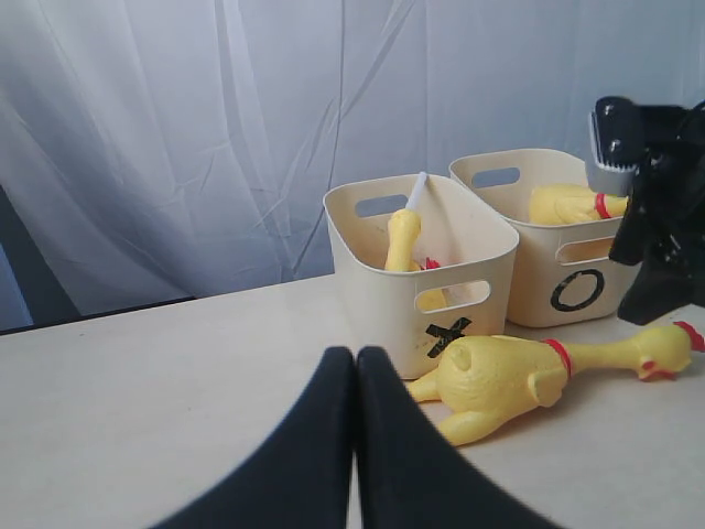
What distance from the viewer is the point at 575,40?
2.829ft

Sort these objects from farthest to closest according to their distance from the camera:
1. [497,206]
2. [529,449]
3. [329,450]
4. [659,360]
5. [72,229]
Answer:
[72,229]
[497,206]
[659,360]
[529,449]
[329,450]

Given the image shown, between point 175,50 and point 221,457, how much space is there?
1.728 ft

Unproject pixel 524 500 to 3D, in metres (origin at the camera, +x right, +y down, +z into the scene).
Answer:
(0.144, 0.217, 0.455)

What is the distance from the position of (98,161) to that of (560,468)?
2.395 feet

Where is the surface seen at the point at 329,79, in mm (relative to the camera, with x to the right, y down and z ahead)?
(-31, -234, 794)

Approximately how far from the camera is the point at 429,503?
0.208 feet

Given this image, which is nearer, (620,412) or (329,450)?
(329,450)

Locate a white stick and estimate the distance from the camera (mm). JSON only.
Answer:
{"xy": [415, 191], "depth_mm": 717}

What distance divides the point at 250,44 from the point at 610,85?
596 mm

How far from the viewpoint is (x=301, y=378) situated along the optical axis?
0.60m

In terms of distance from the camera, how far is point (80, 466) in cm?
51.0

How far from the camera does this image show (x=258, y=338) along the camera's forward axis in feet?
2.19

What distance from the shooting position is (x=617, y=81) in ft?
3.00

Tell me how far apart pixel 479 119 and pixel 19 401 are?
0.74 metres

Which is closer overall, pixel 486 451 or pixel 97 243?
pixel 486 451

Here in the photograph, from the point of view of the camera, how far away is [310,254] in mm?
943

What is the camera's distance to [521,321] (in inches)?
25.78
